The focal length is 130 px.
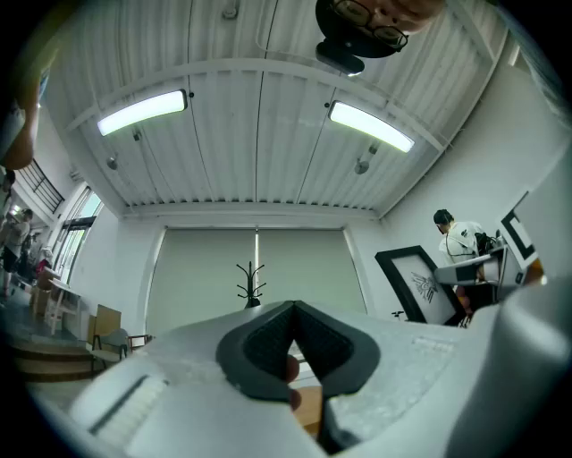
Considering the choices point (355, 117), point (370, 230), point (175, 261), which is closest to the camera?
point (355, 117)

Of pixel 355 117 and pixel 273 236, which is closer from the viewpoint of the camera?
pixel 355 117

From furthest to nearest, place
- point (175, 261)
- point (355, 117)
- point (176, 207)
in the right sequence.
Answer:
point (176, 207)
point (175, 261)
point (355, 117)

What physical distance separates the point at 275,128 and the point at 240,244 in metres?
1.735

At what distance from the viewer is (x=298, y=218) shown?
7.874 ft

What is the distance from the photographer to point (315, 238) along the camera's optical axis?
2.451 meters

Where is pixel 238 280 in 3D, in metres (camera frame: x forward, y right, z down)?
(1.828, -0.739, 0.702)

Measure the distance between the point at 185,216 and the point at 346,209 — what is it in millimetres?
3030

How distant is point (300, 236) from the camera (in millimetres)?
2413

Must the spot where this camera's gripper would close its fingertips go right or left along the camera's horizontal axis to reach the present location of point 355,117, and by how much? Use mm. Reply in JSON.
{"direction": "right", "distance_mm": 587}

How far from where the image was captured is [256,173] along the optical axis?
177.8cm

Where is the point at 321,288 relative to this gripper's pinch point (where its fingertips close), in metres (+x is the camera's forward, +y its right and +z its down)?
(1.862, 0.494, 0.822)

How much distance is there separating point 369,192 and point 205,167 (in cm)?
278.8

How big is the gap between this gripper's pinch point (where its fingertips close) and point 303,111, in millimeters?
1695

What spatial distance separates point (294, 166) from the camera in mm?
1756

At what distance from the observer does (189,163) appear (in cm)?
145.2

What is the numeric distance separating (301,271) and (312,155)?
5.585ft

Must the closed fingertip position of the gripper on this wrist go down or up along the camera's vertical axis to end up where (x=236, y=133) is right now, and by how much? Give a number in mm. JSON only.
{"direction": "up", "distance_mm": 1173}

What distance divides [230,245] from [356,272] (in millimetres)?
2231

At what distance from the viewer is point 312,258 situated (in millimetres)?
2219

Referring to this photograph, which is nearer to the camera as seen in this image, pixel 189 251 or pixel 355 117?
pixel 355 117

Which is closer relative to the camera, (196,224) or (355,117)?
(355,117)

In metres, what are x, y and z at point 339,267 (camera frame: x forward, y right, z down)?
(2.215, 0.871, 0.619)

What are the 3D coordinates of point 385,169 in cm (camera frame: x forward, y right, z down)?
(182.2, 159.5, -104.0)

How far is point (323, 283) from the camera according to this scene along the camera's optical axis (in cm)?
202.8

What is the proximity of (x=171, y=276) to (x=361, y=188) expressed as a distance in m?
3.496

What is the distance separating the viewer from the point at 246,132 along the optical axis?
4.199ft
